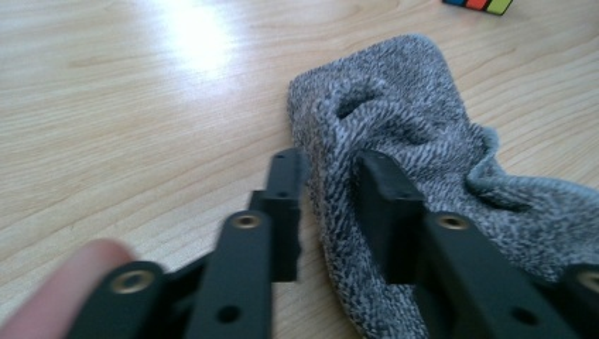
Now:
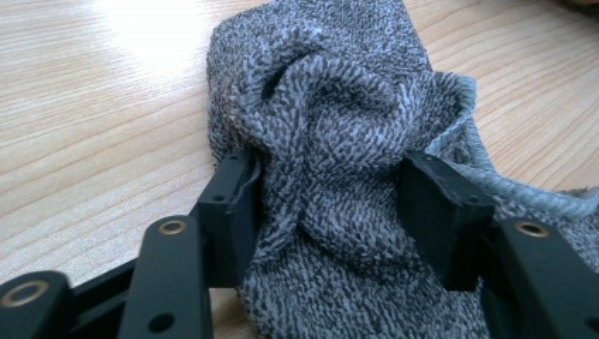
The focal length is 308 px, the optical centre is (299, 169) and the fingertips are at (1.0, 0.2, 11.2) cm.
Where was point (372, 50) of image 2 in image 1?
[415, 102]
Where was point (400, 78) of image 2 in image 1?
[439, 125]
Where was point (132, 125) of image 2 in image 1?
[231, 156]
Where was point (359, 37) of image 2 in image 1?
[405, 92]
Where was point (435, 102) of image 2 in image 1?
[467, 142]
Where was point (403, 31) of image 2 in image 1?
[442, 87]
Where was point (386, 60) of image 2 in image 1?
[426, 110]
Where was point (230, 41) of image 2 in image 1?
[311, 85]
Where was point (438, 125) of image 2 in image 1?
[472, 159]
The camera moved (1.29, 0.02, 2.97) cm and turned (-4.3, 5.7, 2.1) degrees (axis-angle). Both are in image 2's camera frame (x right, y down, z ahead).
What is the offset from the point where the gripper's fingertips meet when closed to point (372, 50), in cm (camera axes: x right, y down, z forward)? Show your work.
Same point in image 1: (415, 102)
Lens distortion: small
Without the rotation = (415, 102) rotated by (4.3, -5.7, -2.1) degrees = (380, 76)
Disparity in y = 76 - 50 = 26 px
Pixels from centre = 76 - 169 = -93 px
Depth = (focal length · move down - pixels from centre · move ahead) / disparity = (308 · 0.02 - (-93) · 2.97) / 26 = (6.16 - (-276.21)) / 26 = 282.37 / 26 = 10.9 cm
Right of the camera = (x - centre x) · depth / focal length = (372 - 299) · 10.9 / 308 = 2.6 cm
Down from the camera = (y - centre y) · depth / focal length = (50 - 169) · 10.9 / 308 = -4.2 cm
Offset = (right, down, depth) - fingertips = (2.6, -4.2, 10.9) - (1.0, 0.2, 11.2) = (1.6, -4.4, -0.3) cm
Would the fingertips close on that exact spot? no
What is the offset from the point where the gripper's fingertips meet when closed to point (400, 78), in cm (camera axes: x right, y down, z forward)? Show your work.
Same point in image 1: (439, 125)
Lens distortion: small
Without the rotation = (439, 125) rotated by (4.3, -5.7, -2.1) degrees = (403, 99)
Disparity in y = 99 - 78 = 21 px
Pixels from centre = 99 - 169 = -70 px
Depth = (focal length · move down - pixels from centre · move ahead) / disparity = (308 · 0.02 - (-70) · 2.97) / 21 = (6.16 - (-207.9)) / 21 = 214.06 / 21 = 10.2 cm
Right of the camera = (x - centre x) · depth / focal length = (400 - 299) · 10.2 / 308 = 3.3 cm
Down from the camera = (y - centre y) · depth / focal length = (78 - 169) · 10.2 / 308 = -3.0 cm
Offset = (right, down, depth) - fingertips = (3.3, -3.0, 10.2) - (1.0, 0.2, 11.2) = (2.3, -3.2, -1.0) cm
Would the fingertips close on that exact spot? no
